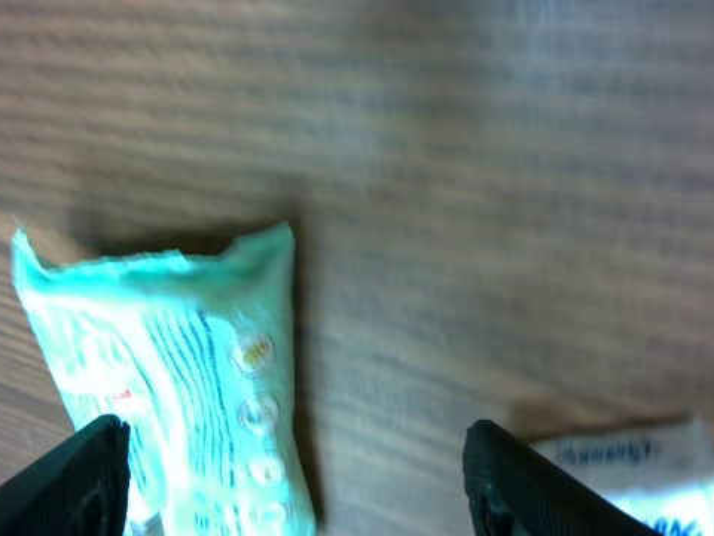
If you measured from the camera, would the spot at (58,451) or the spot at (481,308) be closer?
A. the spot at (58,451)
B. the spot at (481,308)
A
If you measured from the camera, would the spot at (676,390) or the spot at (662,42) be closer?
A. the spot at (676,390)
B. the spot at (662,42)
B
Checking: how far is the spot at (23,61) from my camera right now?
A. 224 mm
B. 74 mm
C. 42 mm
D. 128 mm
D
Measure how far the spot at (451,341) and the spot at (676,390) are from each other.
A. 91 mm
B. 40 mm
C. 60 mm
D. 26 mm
C
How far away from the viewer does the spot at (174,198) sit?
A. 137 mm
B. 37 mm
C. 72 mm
A
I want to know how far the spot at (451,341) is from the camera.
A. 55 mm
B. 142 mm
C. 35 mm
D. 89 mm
B
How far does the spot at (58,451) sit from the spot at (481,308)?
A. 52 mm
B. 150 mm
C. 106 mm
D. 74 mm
C
